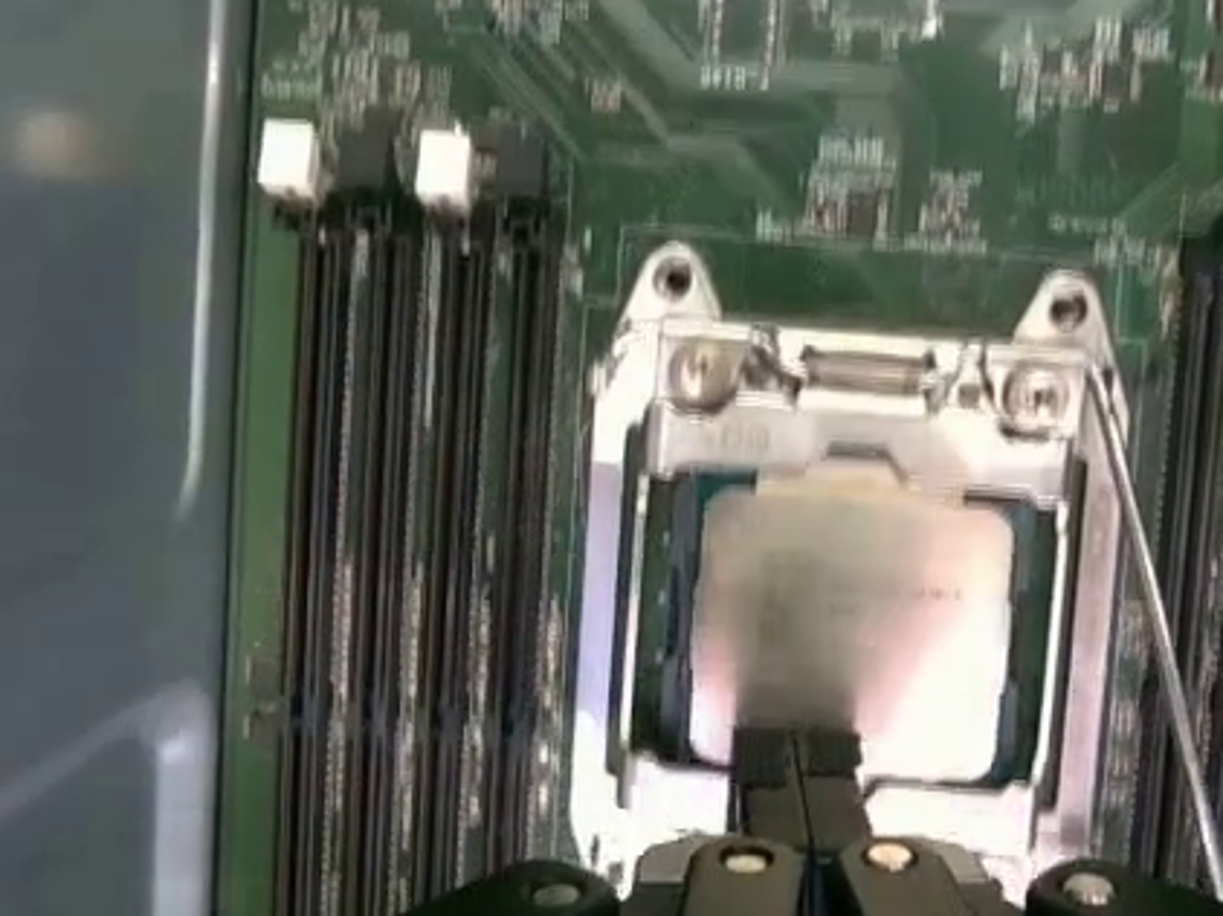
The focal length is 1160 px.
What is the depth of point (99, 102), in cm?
13.2
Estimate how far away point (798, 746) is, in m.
0.149
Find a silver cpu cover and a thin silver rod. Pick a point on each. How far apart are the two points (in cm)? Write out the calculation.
Silver cpu cover: at (888, 473), depth: about 15.7 cm
Thin silver rod: at (1099, 381), depth: about 16.1 cm
Offset across the image: about 3.3 cm
Depth offset = 16.1 - 15.7 = 0.4 cm
Total distance = sqrt(offset across the image^2 + depth offset^2) = sqrt(3.3^2 + 0.4^2) = 3.3 cm
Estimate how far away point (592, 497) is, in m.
0.164
